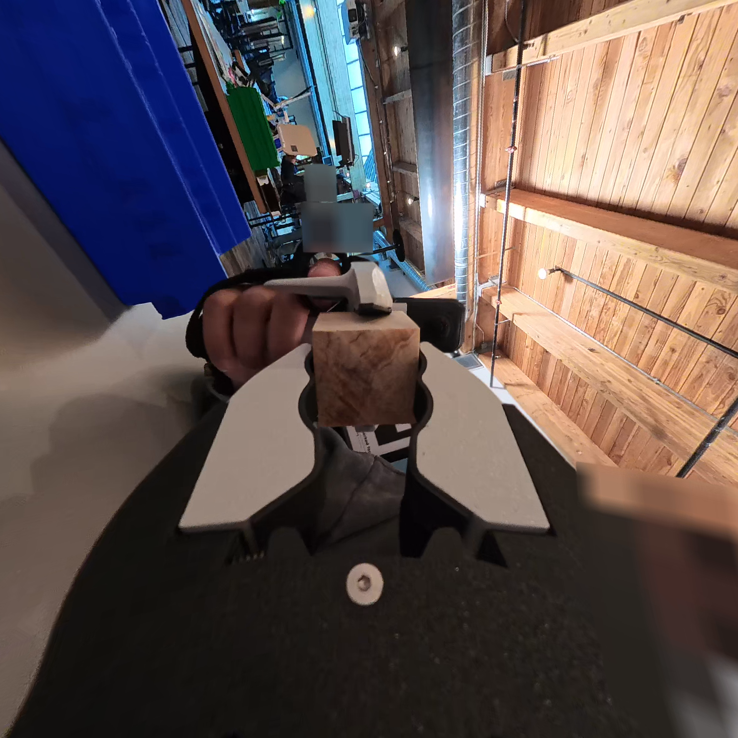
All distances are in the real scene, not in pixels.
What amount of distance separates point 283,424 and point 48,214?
0.975 feet

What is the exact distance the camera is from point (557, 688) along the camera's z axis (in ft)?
0.129

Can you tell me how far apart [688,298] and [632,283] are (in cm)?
46.6

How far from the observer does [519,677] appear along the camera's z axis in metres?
0.040

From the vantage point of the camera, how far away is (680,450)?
7.713 feet

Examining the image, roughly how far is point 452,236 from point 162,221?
15.459 feet

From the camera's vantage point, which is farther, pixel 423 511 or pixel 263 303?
pixel 263 303

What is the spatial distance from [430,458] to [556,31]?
3709 millimetres

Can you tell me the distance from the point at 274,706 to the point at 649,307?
357.4cm

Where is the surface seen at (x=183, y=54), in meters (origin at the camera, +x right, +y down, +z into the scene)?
(-1.739, -2.940, 2.897)

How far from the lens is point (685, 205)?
2172mm

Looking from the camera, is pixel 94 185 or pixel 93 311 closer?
pixel 94 185

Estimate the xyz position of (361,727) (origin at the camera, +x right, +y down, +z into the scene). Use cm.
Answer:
(-0.1, 4.2, 3.7)

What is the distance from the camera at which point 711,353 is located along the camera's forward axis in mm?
2280

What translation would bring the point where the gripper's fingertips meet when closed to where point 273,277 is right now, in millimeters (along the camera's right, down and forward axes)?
(-67, -55, 76)

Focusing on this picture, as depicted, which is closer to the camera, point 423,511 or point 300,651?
point 300,651

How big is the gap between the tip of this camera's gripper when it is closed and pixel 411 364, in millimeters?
34

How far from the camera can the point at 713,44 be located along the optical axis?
5.936 ft

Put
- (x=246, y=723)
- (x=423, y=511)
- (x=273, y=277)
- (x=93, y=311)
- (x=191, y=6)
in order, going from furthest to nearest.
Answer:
(x=191, y=6), (x=93, y=311), (x=273, y=277), (x=423, y=511), (x=246, y=723)

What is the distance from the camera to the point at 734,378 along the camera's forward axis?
219.1 centimetres

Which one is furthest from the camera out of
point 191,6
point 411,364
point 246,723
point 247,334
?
point 191,6

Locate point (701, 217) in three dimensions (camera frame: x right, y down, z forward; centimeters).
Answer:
(226.0, -103.0, 210.4)

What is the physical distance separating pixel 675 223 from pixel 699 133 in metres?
0.544

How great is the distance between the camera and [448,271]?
4744 mm

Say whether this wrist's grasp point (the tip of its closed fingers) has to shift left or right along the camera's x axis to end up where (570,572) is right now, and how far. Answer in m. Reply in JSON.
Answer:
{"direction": "right", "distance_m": 0.036}

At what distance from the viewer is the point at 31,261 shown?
0.211 meters

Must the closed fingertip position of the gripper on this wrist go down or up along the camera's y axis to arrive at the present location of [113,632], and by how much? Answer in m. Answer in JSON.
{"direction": "down", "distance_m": 0.050}
